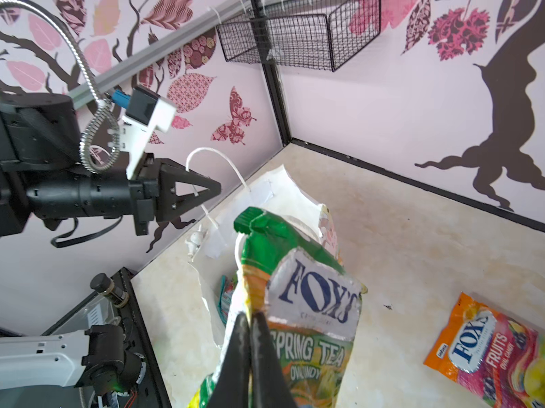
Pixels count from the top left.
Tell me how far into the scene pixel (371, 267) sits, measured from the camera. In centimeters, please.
I'd say 51.1 cm.

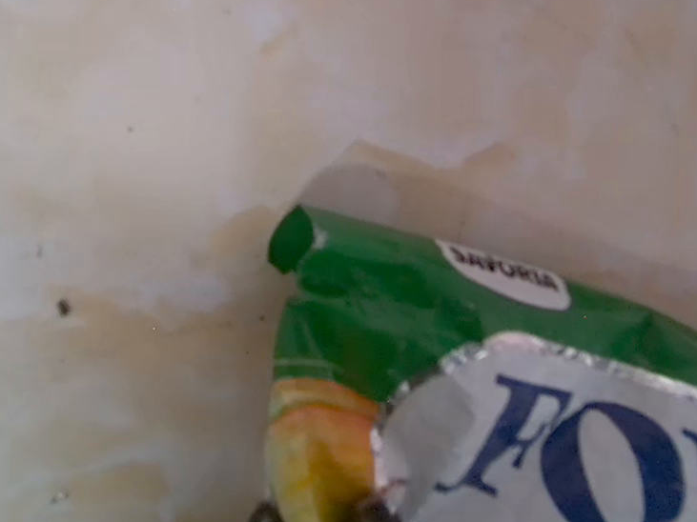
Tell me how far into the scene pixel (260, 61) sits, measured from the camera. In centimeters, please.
I'd say 8.7 cm.

